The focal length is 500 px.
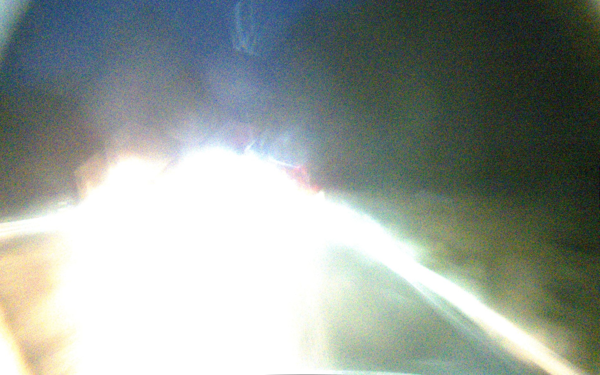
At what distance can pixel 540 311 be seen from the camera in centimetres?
567

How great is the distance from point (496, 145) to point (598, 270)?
10.2 meters

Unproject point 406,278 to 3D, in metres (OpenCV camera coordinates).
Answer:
(1.76, 1.55, 8.72)

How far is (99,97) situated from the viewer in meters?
38.7

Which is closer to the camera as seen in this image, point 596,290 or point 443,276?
point 596,290

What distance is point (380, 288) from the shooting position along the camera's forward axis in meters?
7.89

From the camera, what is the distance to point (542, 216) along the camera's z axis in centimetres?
1473

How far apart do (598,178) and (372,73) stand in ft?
58.2

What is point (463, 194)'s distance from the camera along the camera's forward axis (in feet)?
71.7

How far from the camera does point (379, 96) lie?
30.5 meters

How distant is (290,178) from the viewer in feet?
82.1

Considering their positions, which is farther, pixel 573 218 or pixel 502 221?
pixel 502 221

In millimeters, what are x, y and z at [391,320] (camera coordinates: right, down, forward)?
(1031, 1546, 6037)

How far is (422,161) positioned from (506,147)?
10.0 meters

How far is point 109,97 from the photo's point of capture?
38.7 m

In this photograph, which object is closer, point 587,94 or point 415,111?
point 587,94

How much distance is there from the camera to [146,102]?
4174cm

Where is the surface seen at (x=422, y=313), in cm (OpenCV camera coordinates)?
(152, 159, 652)

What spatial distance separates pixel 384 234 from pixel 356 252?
1955 mm

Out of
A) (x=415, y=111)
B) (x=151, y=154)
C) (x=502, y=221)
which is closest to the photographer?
(x=502, y=221)

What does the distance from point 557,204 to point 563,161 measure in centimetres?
125

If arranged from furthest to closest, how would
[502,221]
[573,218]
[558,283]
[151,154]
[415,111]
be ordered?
[151,154] → [415,111] → [502,221] → [573,218] → [558,283]

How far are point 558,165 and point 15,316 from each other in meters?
12.7
